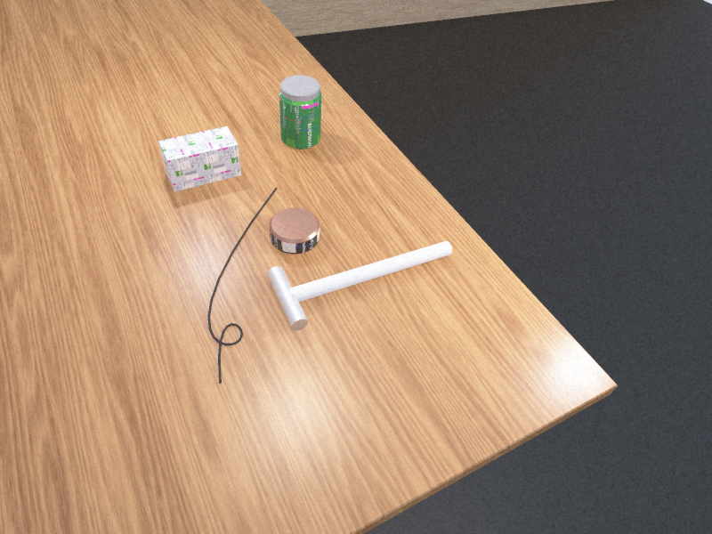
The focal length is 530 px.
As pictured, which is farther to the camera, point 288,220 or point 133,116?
point 133,116

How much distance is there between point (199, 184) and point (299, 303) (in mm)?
347

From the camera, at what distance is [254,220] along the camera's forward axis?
0.936 meters

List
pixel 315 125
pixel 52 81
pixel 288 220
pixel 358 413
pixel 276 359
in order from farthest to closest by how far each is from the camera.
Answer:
pixel 52 81 → pixel 315 125 → pixel 288 220 → pixel 276 359 → pixel 358 413

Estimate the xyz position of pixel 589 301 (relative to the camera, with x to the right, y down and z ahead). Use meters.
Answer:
(0.934, 0.137, 2.118)

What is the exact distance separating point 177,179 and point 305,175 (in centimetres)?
23.7

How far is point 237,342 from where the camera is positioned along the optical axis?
765 millimetres

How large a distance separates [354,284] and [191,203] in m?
0.344

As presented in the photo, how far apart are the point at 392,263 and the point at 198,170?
15.71 inches

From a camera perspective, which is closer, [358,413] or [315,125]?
[358,413]

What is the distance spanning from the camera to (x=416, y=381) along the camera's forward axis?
0.747 metres

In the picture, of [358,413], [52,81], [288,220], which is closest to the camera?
[358,413]

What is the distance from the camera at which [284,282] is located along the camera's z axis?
32.06 inches

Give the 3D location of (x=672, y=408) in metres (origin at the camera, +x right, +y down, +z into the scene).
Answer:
(1.089, 0.486, 1.825)

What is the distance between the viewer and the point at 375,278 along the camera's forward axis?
85.7cm

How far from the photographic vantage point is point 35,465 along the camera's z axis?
2.081 feet

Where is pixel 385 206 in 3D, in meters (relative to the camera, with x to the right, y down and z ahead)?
(0.056, -0.114, 0.987)

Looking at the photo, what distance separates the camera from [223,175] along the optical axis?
0.996 metres

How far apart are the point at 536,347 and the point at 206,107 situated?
84.3 cm

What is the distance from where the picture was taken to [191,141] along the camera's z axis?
3.138 ft

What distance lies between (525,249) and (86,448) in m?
1.972

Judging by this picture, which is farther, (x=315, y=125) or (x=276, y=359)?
(x=315, y=125)

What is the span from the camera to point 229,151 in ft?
3.164
